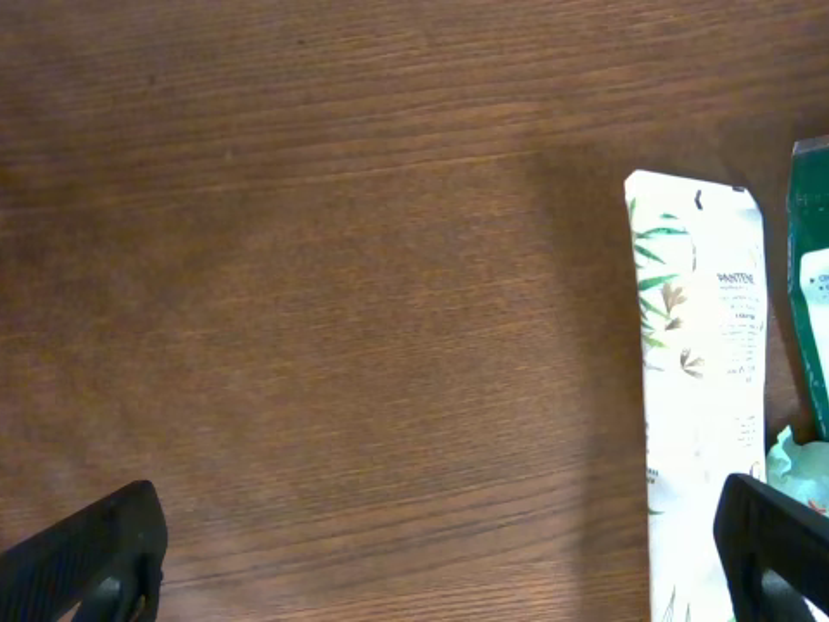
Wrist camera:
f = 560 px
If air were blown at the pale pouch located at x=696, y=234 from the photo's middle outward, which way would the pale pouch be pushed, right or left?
right
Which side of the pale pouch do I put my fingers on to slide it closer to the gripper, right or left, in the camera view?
right
